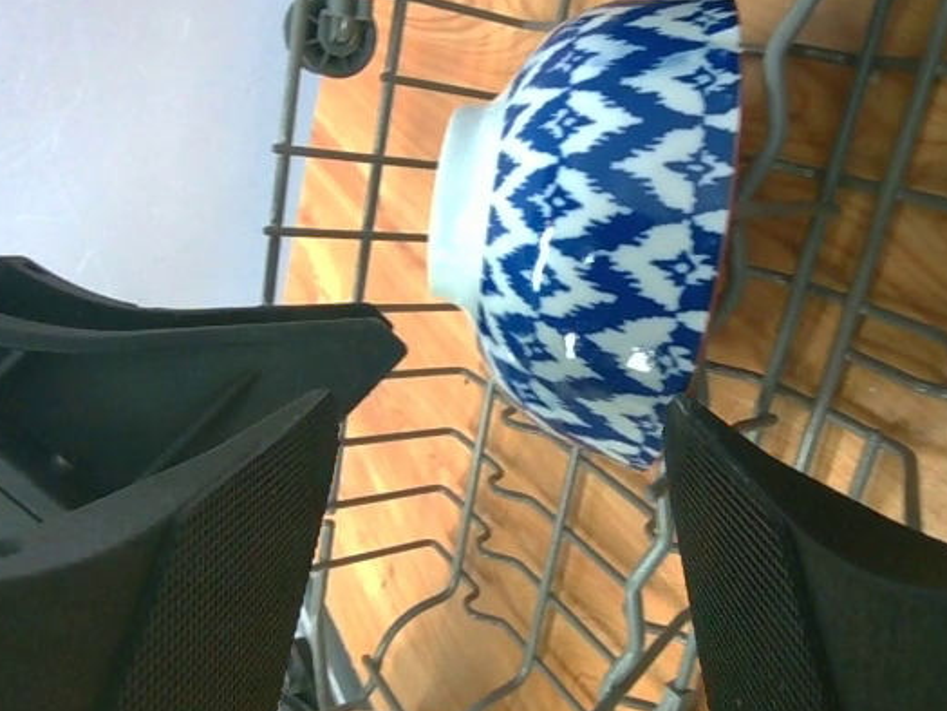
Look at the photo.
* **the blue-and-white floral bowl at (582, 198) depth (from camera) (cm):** 14
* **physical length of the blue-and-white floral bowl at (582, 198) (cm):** 9
